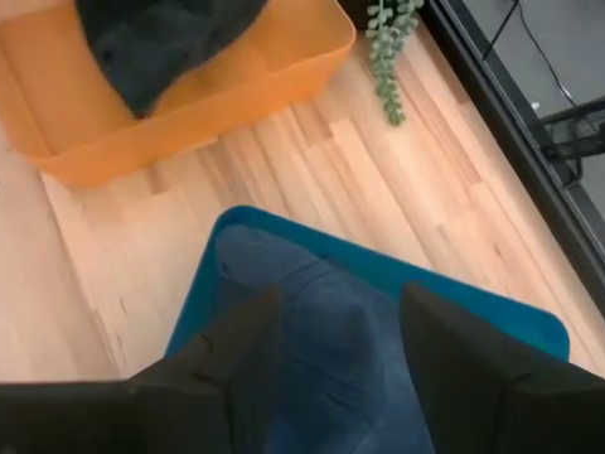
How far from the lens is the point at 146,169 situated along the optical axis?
0.325 meters

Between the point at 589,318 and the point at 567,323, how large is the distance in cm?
2.6

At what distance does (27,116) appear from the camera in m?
0.315

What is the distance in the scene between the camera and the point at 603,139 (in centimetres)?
121.1

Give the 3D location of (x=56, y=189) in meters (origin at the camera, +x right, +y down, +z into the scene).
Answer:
(-0.186, -0.028, 0.307)

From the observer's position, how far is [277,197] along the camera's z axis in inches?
13.39

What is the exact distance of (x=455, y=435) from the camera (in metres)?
0.076

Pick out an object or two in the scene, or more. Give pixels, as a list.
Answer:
- blue bin (498, 314)

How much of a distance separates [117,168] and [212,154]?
74 millimetres

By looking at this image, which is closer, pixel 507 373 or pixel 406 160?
pixel 507 373

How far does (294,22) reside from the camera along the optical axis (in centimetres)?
37.9

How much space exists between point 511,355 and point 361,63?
14.88 inches

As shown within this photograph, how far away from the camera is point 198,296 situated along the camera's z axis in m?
0.247

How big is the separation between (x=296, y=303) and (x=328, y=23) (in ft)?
0.802

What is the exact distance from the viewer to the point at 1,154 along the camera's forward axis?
30.7 centimetres

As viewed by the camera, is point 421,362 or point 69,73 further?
point 69,73

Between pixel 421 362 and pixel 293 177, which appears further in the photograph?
pixel 293 177

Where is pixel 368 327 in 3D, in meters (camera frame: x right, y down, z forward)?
(0.036, 0.055, 0.221)
